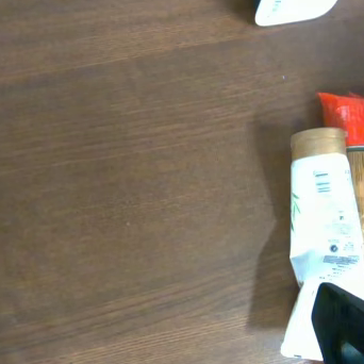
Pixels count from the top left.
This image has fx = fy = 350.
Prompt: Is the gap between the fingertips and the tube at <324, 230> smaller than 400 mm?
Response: Yep

